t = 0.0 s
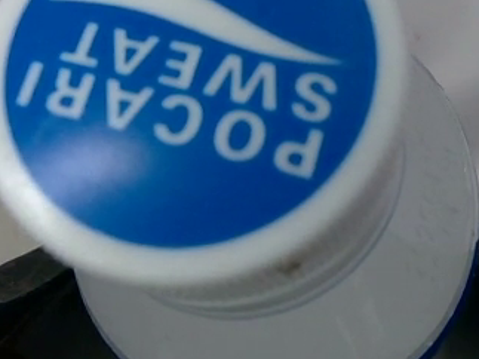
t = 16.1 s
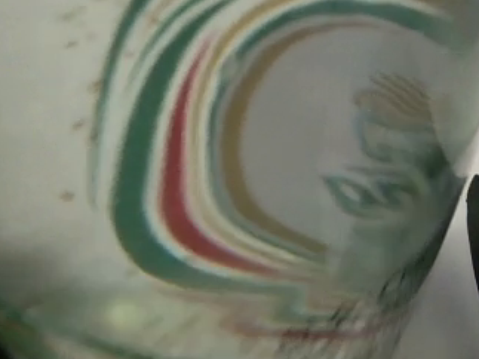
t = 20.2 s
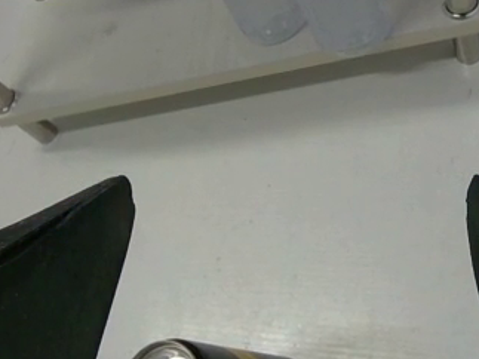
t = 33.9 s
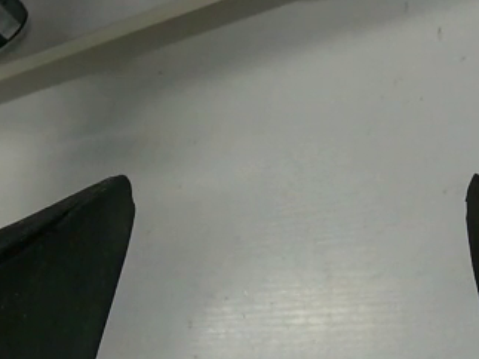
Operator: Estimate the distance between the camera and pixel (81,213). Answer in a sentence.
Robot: It's roughly 12.7 centimetres from the lens.
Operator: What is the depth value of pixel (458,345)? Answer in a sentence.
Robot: I'd say 33.4 centimetres.
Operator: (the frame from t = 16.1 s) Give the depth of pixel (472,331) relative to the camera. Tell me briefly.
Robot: 13.7 centimetres or so.
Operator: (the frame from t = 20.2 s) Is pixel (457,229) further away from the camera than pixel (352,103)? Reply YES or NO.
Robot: NO
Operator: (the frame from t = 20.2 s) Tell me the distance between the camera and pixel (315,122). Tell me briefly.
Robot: Around 53.5 centimetres.
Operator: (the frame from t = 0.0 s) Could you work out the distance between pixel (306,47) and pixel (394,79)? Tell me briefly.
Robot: Around 0.9 centimetres.
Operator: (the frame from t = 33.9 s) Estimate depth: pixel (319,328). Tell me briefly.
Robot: Close to 37.3 centimetres.
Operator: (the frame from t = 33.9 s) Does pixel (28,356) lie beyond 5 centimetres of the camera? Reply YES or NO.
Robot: YES
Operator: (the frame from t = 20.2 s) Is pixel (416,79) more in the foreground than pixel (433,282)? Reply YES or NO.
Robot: NO
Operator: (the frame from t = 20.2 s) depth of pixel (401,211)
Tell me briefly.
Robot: About 46.2 centimetres from the camera.
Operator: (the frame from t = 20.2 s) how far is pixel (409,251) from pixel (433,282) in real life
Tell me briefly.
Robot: ~3.0 centimetres
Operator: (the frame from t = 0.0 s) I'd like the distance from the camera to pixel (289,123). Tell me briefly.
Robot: Maybe 5.2 centimetres.
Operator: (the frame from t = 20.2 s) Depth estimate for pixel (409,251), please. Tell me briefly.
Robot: 44.5 centimetres, roughly.
